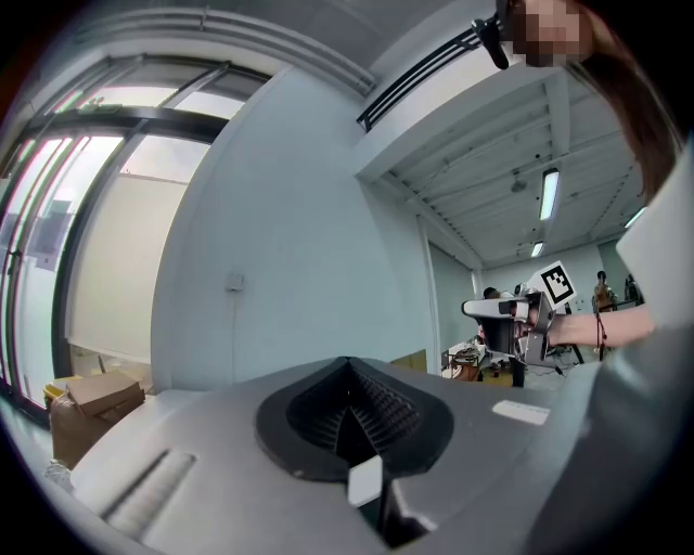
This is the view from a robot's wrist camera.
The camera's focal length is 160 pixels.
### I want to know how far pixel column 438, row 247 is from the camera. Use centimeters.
approx. 287.5 cm

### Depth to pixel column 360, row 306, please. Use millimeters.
approx. 1148 mm

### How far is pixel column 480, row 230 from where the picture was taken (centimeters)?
approx. 269.3 cm

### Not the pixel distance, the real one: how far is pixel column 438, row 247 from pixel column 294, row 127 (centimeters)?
approx. 296.3 cm

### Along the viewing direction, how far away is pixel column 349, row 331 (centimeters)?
approx. 104.7 cm

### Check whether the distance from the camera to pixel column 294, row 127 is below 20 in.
nope

